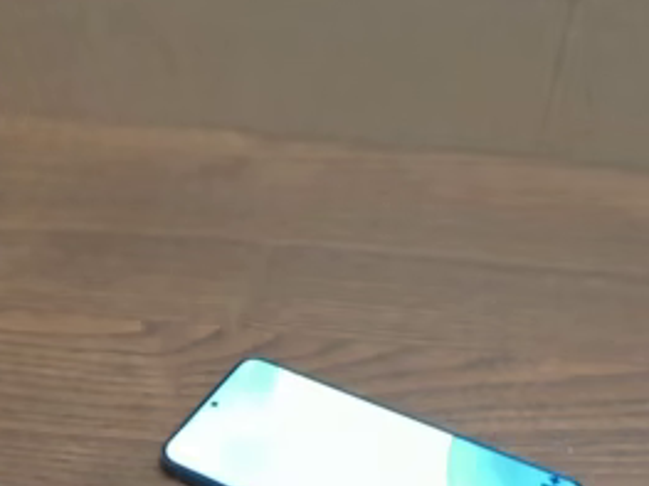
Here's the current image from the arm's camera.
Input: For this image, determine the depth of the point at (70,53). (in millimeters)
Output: 589 mm
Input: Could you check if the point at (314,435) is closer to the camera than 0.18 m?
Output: no
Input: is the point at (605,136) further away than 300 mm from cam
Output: yes
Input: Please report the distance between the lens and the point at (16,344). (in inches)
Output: 14.9 in
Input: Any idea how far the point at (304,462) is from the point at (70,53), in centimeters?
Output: 39.8 cm
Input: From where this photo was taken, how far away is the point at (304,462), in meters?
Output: 0.319 m
